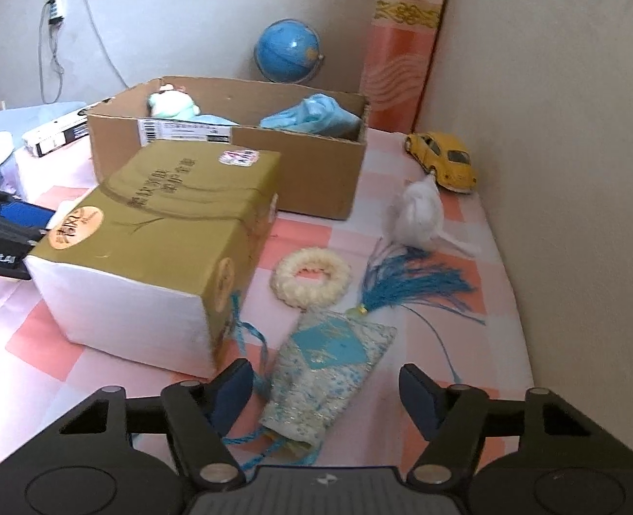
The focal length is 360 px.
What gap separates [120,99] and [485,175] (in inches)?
14.39

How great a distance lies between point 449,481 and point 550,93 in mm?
290

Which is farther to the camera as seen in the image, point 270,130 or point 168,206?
point 270,130

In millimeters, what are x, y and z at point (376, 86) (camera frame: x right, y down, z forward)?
(133, -394, 759)

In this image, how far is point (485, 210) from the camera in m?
0.326

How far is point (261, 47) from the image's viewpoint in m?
0.944

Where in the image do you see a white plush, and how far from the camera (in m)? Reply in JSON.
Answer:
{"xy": [419, 213], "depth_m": 0.229}

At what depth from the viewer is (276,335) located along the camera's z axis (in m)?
0.183

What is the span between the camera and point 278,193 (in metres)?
0.259

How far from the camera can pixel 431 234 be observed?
0.235 metres

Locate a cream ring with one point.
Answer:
(312,274)

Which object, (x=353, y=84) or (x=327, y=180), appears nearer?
(x=327, y=180)

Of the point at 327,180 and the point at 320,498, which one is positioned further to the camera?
the point at 327,180

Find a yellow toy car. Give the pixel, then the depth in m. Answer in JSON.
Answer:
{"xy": [444, 159], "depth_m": 0.333}

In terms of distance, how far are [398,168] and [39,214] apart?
1.083 feet

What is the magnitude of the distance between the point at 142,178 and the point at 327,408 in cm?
14.9

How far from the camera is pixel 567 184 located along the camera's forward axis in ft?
0.632

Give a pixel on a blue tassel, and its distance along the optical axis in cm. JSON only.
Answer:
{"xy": [407, 282], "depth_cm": 22.4}

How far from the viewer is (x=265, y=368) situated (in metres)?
0.166

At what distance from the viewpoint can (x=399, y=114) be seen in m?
0.803

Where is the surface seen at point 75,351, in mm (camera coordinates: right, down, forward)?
(-129, 47, 156)

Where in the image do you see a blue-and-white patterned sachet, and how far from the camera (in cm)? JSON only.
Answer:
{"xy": [324, 364], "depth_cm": 14.8}
